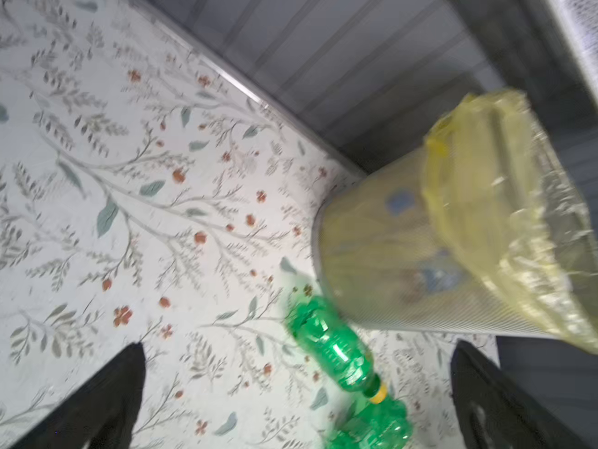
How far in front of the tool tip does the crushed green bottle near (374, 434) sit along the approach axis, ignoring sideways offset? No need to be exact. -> 0.14 meters
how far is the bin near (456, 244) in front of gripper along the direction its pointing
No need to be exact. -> 0.17 meters
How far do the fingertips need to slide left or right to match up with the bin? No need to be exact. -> right by 0.15 meters
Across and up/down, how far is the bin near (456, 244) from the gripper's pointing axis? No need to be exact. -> right by 0.15 meters, down by 0.08 meters
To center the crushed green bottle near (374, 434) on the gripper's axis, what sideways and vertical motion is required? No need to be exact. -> right by 0.10 meters, down by 0.33 meters
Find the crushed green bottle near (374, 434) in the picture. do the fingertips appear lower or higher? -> higher
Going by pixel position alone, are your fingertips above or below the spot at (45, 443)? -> above
